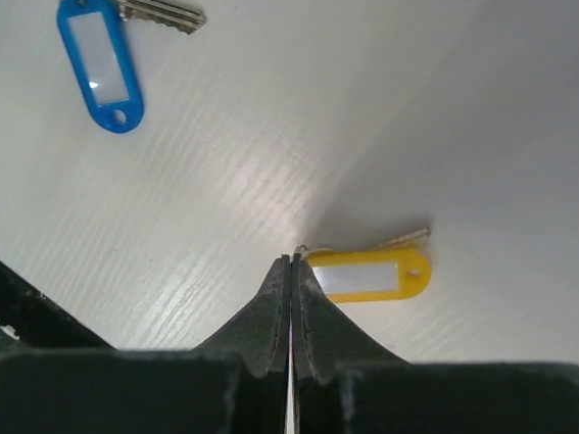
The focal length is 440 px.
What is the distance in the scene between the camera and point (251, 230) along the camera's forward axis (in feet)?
0.565

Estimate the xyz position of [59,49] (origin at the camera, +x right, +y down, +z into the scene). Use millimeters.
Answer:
(-85, -62, 163)

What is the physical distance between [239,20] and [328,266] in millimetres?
89

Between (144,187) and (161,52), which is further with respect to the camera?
(144,187)

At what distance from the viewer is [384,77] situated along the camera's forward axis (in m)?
0.138

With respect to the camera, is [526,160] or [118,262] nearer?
[526,160]

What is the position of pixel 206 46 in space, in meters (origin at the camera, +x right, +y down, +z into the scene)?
(-0.028, -0.057, 0.149)

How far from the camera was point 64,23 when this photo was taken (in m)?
0.152

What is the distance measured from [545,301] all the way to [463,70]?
8.6 centimetres

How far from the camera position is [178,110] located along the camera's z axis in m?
0.160

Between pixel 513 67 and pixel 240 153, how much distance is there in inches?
3.63

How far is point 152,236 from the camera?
0.185 metres

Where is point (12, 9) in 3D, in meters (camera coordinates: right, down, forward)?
(-0.101, -0.076, 0.161)

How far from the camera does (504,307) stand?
0.519ft

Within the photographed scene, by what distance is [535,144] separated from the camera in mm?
135

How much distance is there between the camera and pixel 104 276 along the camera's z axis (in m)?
0.201

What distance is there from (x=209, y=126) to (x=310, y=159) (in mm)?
39

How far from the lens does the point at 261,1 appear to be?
0.455ft

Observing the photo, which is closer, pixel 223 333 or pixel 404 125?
pixel 223 333

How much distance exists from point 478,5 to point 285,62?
6.0 centimetres

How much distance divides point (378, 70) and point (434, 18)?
0.070 feet

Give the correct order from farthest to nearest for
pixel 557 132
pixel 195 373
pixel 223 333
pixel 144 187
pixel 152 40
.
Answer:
pixel 144 187 → pixel 152 40 → pixel 557 132 → pixel 223 333 → pixel 195 373

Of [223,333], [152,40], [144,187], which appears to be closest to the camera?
[223,333]
